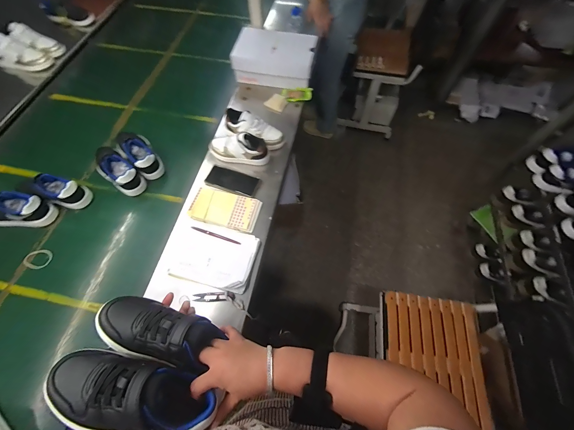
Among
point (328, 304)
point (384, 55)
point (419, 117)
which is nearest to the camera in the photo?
point (328, 304)

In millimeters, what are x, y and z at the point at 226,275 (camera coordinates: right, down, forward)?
(-154, 157, 658)

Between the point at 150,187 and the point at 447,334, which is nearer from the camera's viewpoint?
the point at 447,334

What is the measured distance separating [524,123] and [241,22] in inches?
73.90

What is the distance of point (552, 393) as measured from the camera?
0.643m

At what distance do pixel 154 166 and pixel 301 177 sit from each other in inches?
37.14

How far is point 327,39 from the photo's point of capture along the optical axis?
117.3 cm

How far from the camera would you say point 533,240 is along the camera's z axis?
3.154ft

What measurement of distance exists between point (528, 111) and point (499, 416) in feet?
6.219

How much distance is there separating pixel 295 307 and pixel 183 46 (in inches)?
51.97

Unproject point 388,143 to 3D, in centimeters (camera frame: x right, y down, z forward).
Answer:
(70.3, -50.1, 177.7)

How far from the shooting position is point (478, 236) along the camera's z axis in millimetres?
1310

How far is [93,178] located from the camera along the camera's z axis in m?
0.847

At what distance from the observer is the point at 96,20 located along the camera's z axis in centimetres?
119.0

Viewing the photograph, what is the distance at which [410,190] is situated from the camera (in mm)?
1612

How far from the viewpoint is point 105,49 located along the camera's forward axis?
3.341 feet

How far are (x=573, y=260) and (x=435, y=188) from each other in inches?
34.91

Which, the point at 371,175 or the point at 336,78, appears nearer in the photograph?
the point at 336,78

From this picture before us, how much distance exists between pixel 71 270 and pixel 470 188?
6.738ft

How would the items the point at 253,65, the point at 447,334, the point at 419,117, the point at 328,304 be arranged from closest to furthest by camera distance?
1. the point at 447,334
2. the point at 253,65
3. the point at 328,304
4. the point at 419,117

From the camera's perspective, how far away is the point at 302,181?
159.0 cm

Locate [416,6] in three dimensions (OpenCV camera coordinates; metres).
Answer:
(0.764, -1.232, 1.509)
